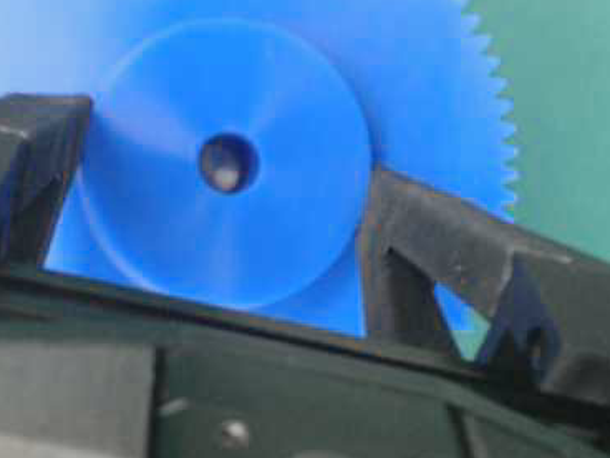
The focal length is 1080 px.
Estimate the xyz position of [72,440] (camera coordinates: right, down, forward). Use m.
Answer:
(-0.019, 0.017, 0.087)

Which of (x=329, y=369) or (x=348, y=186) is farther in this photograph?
(x=348, y=186)

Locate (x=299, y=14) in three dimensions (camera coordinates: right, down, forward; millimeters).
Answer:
(-1, -36, 180)

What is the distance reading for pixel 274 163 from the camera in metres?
0.18

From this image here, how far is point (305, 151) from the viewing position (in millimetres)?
181

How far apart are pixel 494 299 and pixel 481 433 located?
0.165 feet

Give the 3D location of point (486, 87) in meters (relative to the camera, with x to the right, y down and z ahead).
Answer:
(0.031, -0.024, 0.185)

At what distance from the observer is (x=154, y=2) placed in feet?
0.58

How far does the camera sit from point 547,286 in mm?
137

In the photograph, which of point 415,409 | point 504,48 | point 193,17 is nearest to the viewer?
point 415,409

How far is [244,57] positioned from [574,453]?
0.314ft

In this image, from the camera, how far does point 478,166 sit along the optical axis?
187 mm

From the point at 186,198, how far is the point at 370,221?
0.102 ft

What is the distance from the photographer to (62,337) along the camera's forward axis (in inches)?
3.95

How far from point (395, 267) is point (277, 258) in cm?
2.0

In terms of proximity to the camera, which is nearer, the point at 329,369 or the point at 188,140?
the point at 329,369

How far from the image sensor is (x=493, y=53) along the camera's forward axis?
0.30 m

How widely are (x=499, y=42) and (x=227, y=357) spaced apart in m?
0.22

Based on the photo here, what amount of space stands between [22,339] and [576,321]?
6.6cm

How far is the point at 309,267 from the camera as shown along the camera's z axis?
184 millimetres

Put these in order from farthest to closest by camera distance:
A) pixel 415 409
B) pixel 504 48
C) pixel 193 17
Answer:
pixel 504 48 → pixel 193 17 → pixel 415 409

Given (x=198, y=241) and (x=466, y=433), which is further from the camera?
(x=198, y=241)

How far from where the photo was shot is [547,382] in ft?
0.41
